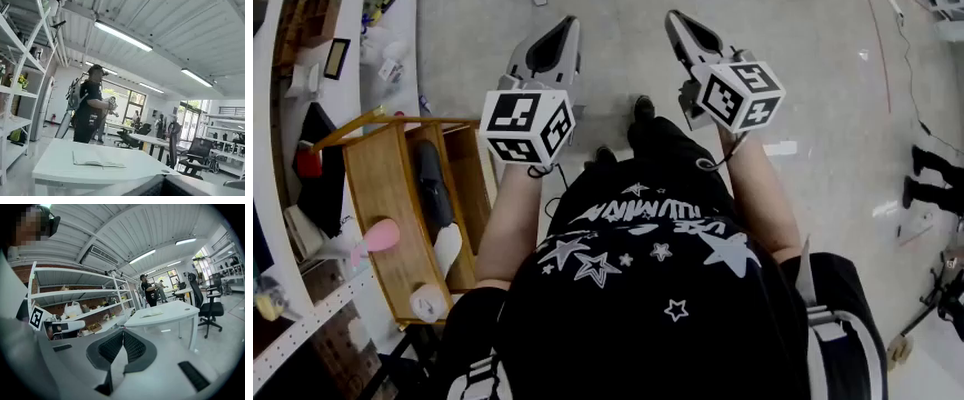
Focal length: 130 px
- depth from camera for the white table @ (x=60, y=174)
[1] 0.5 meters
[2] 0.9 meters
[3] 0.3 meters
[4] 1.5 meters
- [1]
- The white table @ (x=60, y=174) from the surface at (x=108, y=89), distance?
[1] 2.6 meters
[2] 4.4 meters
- [2]
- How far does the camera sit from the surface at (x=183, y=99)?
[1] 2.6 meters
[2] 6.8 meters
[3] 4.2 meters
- [3]
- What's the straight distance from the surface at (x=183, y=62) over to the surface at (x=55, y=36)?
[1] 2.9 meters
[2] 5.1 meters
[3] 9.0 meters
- [1]
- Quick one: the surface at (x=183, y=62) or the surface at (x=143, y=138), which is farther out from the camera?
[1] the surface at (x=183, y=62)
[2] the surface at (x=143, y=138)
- [1]
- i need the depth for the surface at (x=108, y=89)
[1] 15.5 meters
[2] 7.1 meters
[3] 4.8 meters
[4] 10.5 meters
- [3]
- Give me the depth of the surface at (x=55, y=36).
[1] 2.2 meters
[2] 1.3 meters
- [1]
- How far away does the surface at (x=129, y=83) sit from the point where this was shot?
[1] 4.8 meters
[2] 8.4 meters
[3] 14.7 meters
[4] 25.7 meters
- [1]
